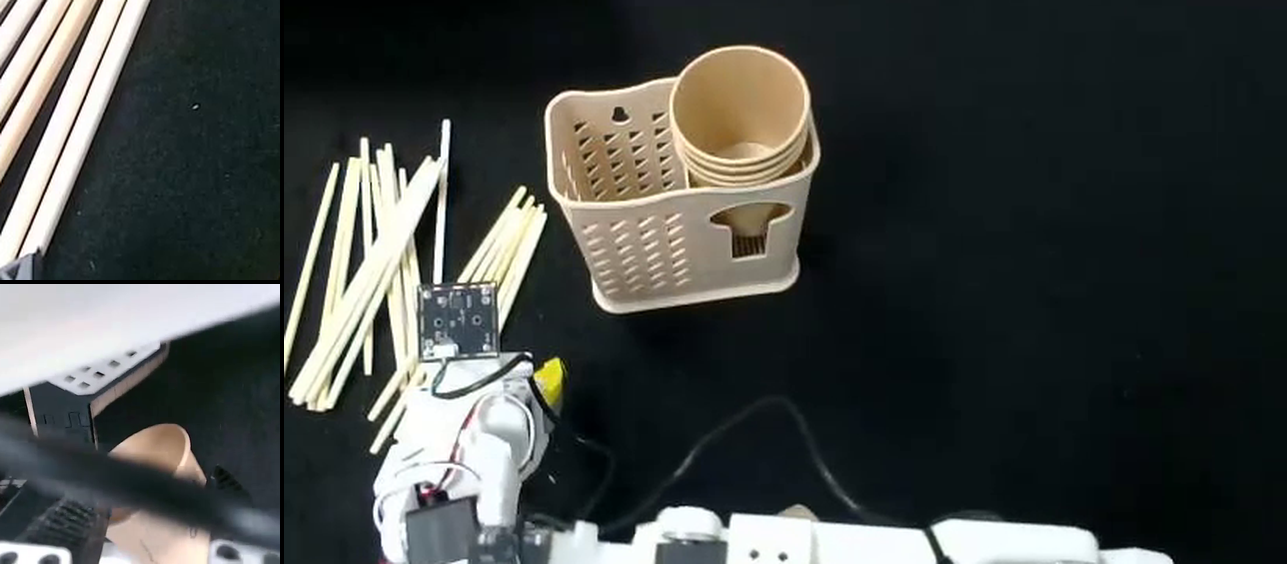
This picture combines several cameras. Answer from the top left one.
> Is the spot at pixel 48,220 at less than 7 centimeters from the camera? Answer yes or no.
No
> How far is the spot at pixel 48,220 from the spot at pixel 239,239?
4.6 centimeters
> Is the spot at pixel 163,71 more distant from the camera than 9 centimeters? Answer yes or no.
Yes
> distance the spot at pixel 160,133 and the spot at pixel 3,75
4.5 centimeters
